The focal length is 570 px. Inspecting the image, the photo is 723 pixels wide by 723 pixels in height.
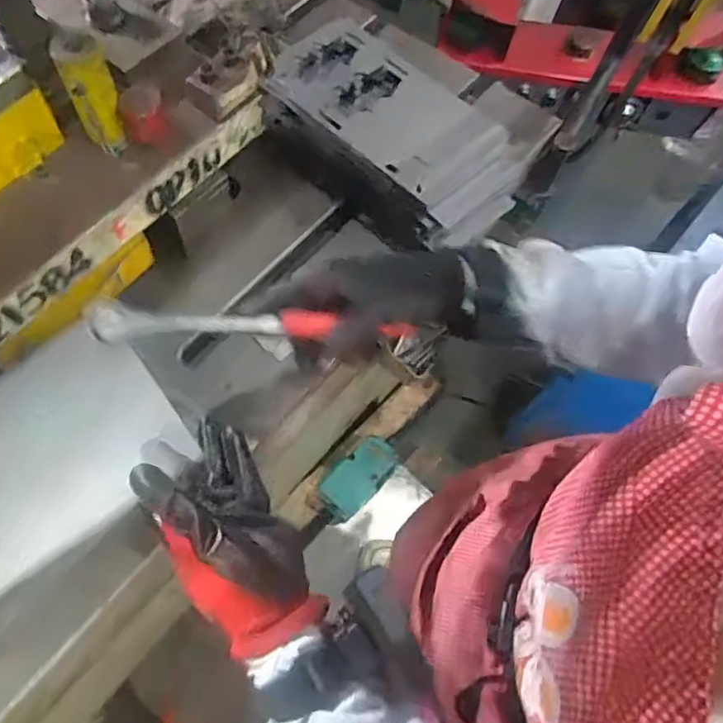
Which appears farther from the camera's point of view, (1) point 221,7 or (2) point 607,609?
(1) point 221,7

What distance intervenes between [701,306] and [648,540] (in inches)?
6.72

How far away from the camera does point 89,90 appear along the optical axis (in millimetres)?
443

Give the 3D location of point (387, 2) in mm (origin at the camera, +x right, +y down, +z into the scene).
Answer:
(101, -1493, 2276)

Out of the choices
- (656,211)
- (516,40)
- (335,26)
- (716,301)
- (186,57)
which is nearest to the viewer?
(716,301)

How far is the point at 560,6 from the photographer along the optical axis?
2389mm

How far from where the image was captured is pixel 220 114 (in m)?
0.528

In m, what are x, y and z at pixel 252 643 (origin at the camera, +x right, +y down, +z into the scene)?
(-0.065, 0.163, 0.336)

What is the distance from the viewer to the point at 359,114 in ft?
2.078

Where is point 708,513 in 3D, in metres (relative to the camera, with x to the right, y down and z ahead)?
(0.121, 0.053, 0.220)

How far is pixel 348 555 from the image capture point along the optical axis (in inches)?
50.11

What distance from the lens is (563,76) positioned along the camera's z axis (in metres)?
1.165

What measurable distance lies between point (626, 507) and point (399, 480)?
116.8 cm

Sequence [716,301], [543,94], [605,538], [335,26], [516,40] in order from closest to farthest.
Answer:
[605,538]
[716,301]
[335,26]
[516,40]
[543,94]

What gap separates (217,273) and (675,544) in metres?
0.517

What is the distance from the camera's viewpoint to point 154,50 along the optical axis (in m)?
0.549

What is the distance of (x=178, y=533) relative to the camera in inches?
13.50

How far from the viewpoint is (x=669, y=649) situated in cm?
20.9

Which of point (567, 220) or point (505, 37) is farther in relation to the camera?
point (567, 220)

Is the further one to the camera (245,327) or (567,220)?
(567,220)

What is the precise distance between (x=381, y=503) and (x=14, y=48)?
3.722 feet

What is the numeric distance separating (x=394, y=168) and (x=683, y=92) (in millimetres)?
872

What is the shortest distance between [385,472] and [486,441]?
0.307m
